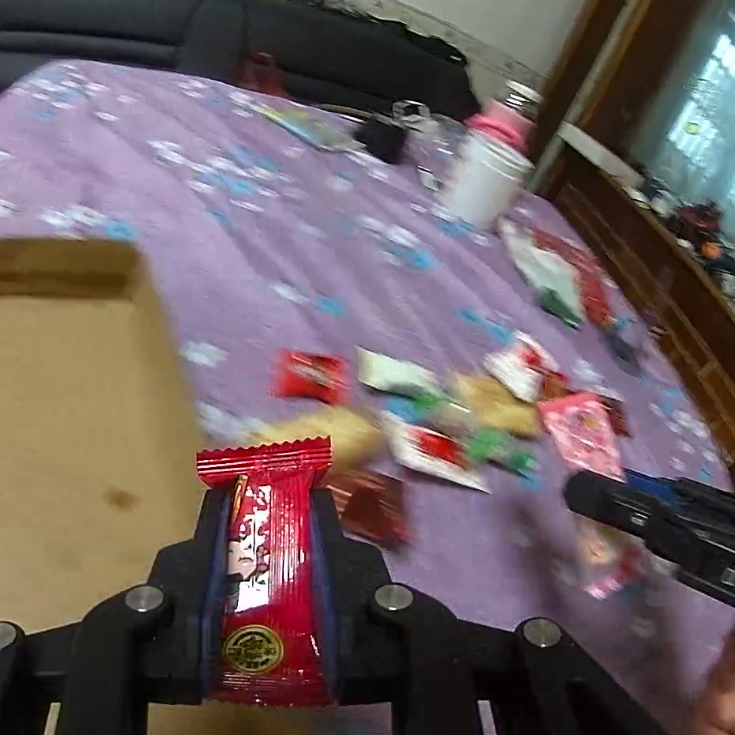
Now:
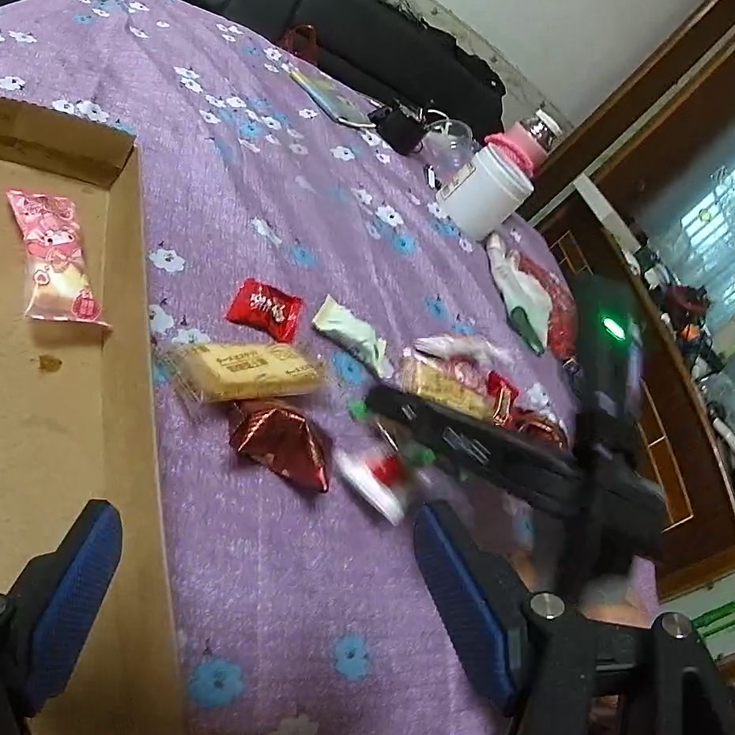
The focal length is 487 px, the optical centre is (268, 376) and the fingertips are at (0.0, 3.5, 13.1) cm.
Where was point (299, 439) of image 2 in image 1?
[376, 502]
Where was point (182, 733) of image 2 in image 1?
out of view
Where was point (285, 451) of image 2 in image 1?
[366, 516]
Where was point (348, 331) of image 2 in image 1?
[398, 377]
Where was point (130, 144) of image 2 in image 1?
[132, 250]
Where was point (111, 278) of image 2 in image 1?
[152, 391]
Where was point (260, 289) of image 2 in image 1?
[300, 358]
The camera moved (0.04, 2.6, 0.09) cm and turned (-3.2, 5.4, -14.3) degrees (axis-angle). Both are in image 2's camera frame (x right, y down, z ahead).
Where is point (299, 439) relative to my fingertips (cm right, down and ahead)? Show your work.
Match in image 1: (376, 502)
Lens distortion: too large to triangulate
Depth ≈ 21.8 cm
Right of the camera = (x − centre x) × depth / focal length = (299 − 268) × 21.8 / 487 = 1.4 cm
Down from the camera = (y − centre y) × depth / focal length = (439 − 376) × 21.8 / 487 = 2.8 cm
From the fingertips = (right, down, depth) − fingertips = (1.4, 2.8, 21.8) − (0.0, 3.5, 13.1) = (1.4, -0.7, 8.7) cm
Would the fingertips close on that exact spot? no
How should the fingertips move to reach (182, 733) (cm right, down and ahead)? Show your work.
Match in image 1: out of view, so can't triangulate
Depth ≈ 11.5 cm
Right of the camera ≈ -2.6 cm
Down from the camera ≈ 10.7 cm
From the fingertips = (right, down, depth) − fingertips = (-2.6, 10.7, 11.5) − (0.0, 3.5, 13.1) = (-2.6, 7.2, -1.6) cm
Would the fingertips close on that exact spot? no
